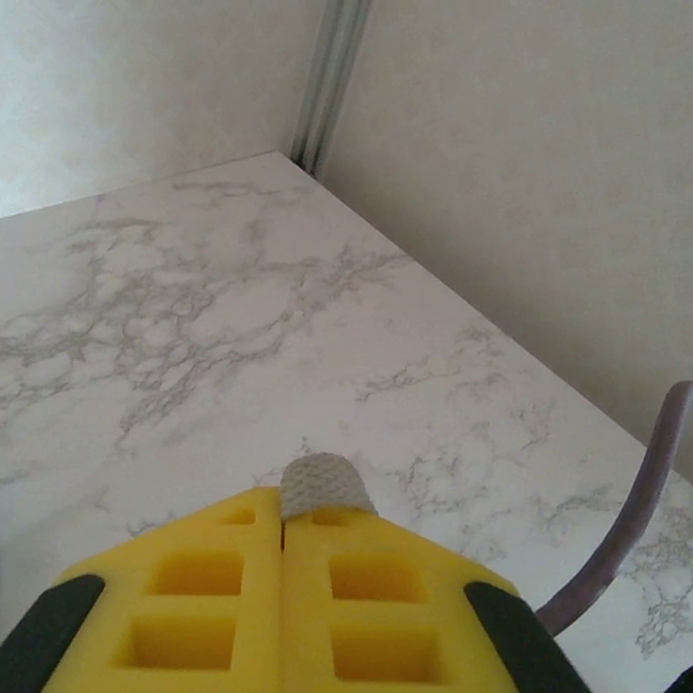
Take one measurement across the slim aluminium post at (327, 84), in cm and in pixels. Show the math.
True size ≈ 4.3 cm
Endpoints: (309, 79), (344, 89)
Size in the image = sqrt((344 - 309)^2 + (89 - 79)^2) = 36 px
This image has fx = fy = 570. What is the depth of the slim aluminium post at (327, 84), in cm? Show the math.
Depth = focal length * true size / size in the image = 570 * 4.3 / 36 = 68.1 cm
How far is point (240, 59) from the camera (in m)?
0.592
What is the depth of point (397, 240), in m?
0.711
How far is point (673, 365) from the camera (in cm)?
52.5
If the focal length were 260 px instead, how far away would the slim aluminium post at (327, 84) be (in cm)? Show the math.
Depth = focal length * true size / size in the image = 260 * 4.3 / 36 = 31.1 cm
